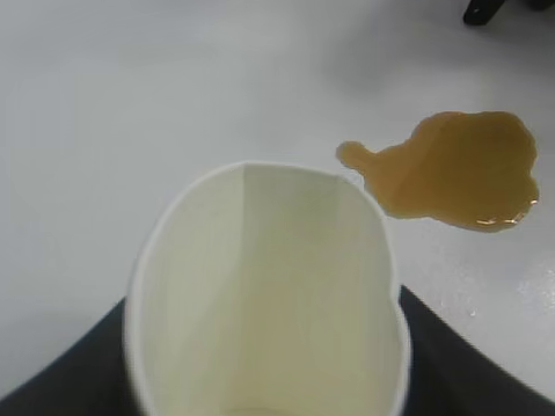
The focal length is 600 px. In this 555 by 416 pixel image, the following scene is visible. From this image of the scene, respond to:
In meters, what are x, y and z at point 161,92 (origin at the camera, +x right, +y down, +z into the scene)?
(-0.051, -0.051, 0.263)

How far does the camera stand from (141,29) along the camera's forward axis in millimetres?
286

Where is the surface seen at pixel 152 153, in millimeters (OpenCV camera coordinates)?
(-51, -22, 244)

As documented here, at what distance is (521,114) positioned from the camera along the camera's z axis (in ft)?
0.82

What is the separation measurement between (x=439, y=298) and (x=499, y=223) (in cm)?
3.9

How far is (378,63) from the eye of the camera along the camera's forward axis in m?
0.27

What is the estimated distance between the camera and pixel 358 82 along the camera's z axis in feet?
0.86

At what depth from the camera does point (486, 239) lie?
0.715ft

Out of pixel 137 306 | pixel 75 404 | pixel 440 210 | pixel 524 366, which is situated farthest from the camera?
pixel 440 210

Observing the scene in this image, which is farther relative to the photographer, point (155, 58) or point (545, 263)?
point (155, 58)

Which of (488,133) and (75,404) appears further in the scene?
(488,133)

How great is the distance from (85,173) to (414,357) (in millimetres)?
176

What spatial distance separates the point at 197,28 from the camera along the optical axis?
28.5cm

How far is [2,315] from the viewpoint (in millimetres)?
204

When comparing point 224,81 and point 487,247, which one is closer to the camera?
point 487,247

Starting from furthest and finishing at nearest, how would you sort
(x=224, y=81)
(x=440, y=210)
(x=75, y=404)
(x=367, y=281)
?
(x=224, y=81) > (x=440, y=210) > (x=367, y=281) > (x=75, y=404)

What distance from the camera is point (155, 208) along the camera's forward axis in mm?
229

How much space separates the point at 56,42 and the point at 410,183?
0.585ft

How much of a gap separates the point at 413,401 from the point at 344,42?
8.20 inches

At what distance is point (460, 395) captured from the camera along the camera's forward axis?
8.1cm

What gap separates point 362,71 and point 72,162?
13.0 cm

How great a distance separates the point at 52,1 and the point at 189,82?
3.69 inches

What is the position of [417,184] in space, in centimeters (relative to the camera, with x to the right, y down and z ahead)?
(5.4, -0.9, 23.0)
